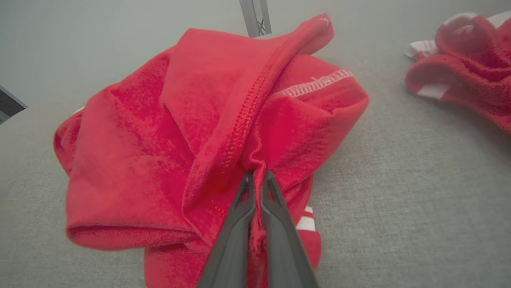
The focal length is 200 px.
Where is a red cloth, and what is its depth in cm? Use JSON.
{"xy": [234, 106], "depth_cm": 9.1}
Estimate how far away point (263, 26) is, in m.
0.596
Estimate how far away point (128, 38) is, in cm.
60.4
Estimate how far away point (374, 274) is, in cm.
10.3
